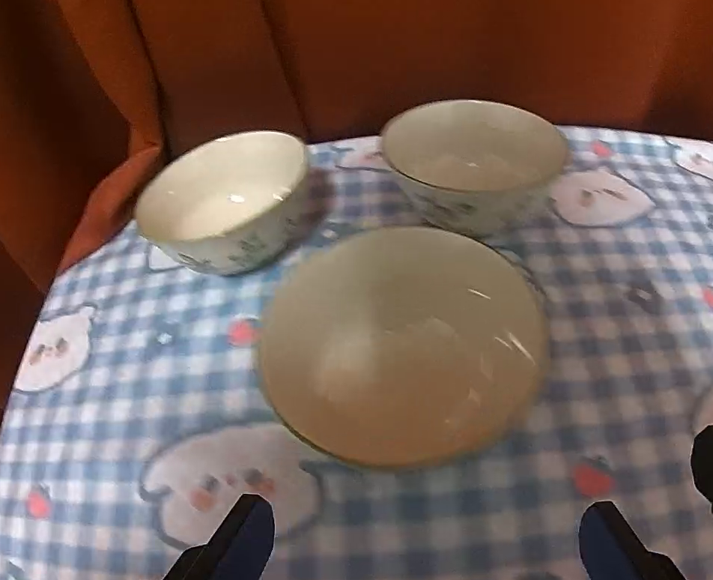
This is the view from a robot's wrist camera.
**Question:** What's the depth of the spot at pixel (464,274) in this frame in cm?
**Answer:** It's about 22.3 cm away.

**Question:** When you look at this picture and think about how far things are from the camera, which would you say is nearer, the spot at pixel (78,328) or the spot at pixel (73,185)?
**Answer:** Closer: the spot at pixel (78,328)

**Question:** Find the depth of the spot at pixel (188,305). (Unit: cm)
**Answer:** 32.7 cm or so.

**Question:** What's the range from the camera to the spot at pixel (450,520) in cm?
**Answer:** Its depth is about 20.2 cm.

